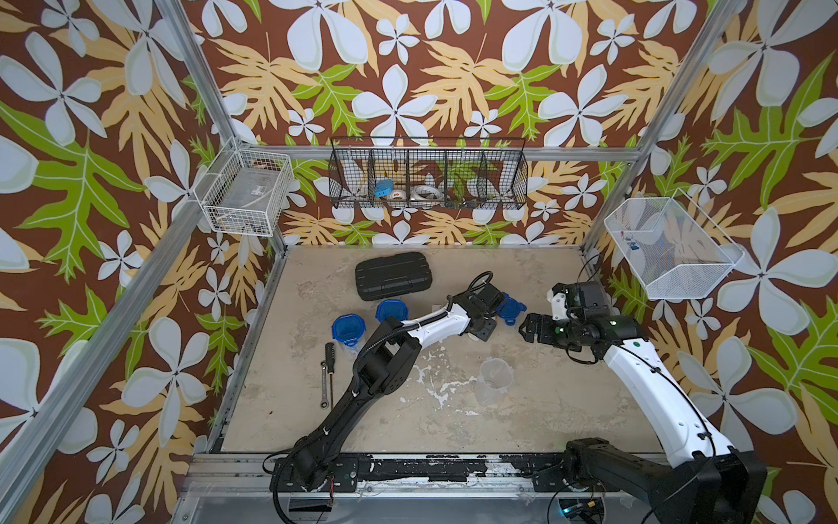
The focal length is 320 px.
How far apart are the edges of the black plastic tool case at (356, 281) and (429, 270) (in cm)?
25.0
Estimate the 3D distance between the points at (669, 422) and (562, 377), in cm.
51.3
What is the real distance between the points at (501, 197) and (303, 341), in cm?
80.9
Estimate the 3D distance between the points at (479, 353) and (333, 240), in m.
0.70
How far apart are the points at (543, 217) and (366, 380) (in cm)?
88.7
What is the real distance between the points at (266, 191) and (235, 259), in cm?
24.8
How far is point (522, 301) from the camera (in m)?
1.08
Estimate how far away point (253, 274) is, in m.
1.09
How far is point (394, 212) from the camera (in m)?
1.15
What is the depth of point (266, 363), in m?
0.94
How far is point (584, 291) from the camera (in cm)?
61.5
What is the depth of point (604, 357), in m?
0.55
